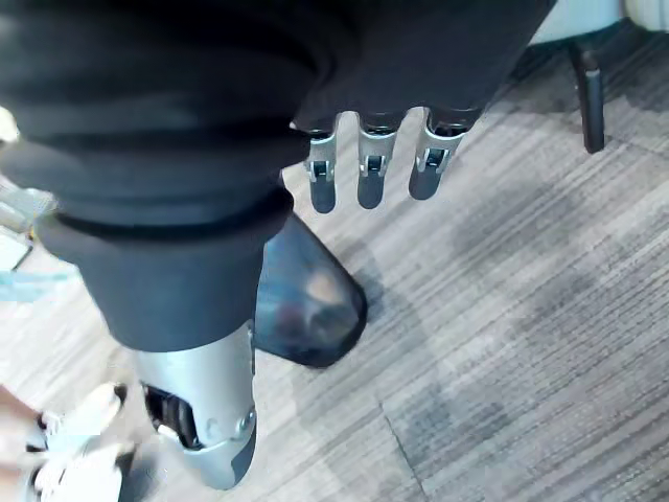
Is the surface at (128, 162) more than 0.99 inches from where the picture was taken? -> yes
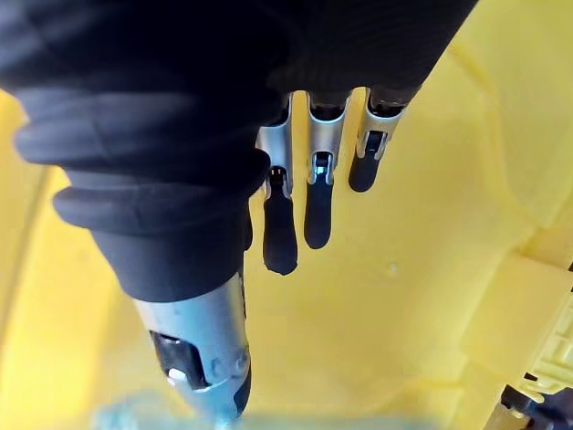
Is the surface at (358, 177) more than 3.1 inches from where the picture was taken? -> yes
